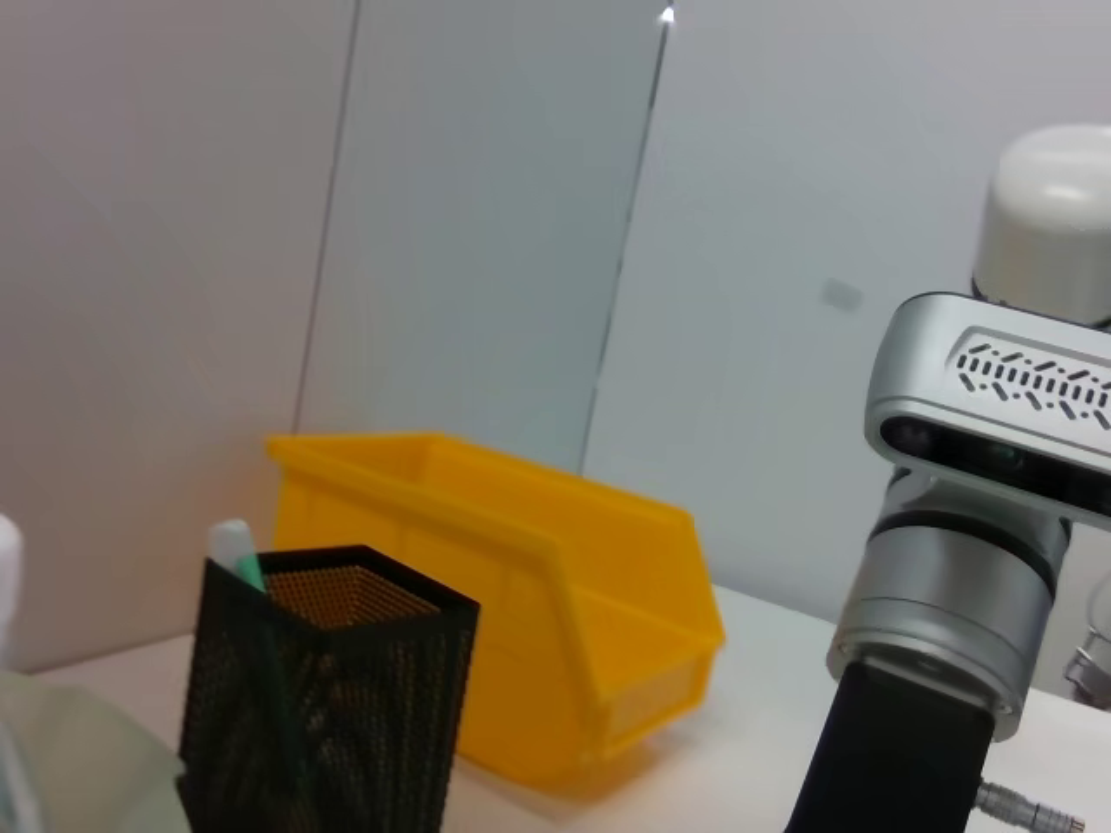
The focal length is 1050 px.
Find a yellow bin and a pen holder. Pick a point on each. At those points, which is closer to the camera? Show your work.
Yellow bin: at (545, 710), depth: about 47.4 cm
Pen holder: at (330, 675), depth: about 33.7 cm
Depths: 33.7 < 47.4
Closer to the camera: pen holder
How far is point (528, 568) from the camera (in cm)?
47.3
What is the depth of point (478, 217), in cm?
74.9
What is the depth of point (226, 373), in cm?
57.3
